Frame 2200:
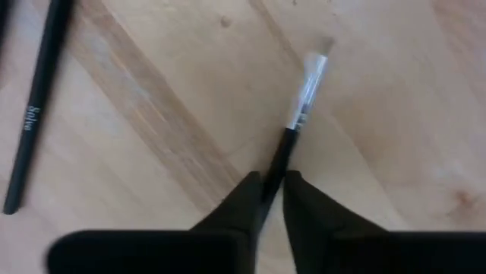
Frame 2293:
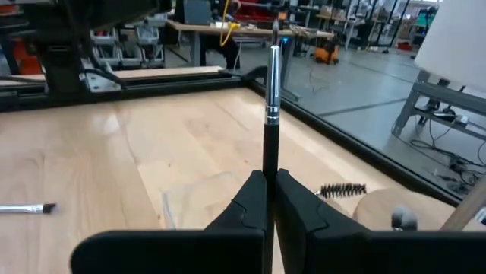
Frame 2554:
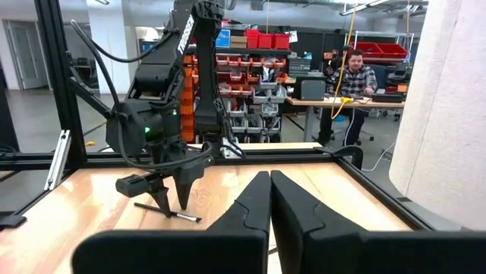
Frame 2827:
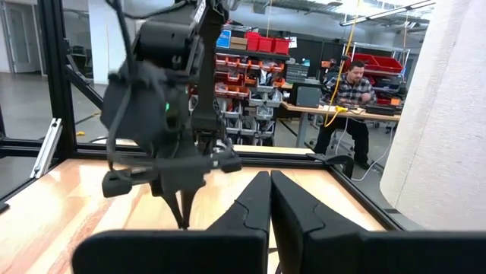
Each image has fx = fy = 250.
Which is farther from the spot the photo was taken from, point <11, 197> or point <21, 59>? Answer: Point <21, 59>.
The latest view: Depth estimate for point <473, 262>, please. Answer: About 34 mm.
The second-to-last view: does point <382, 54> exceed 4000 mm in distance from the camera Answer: No.
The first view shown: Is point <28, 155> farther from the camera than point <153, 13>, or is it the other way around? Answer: Point <28, 155>.
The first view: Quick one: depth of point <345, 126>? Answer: About 97 mm.
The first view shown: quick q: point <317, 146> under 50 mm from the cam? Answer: No.
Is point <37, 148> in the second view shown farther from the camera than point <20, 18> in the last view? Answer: No.
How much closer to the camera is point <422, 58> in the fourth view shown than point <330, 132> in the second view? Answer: 204 mm.
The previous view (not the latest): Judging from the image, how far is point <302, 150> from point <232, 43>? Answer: About 1621 mm.
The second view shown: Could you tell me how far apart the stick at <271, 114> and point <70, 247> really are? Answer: About 211 mm.
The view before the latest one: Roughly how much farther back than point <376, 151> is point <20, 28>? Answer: About 1358 mm.
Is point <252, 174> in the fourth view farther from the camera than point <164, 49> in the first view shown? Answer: Yes.
